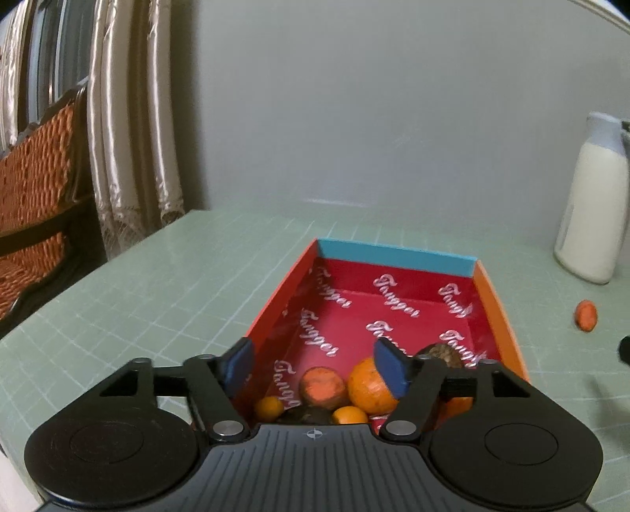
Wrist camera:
* **camera range to the box seen at (x=494, y=303):** 7.8 inches.
* **distant one of pixel (x=287, y=341), the reddish fruit seen at (x=323, y=388):** Pixel (x=287, y=341).
* **range to pixel (x=213, y=342):** 9.5 inches.
* **pixel (x=134, y=406) depth estimate:** 2.4 inches.
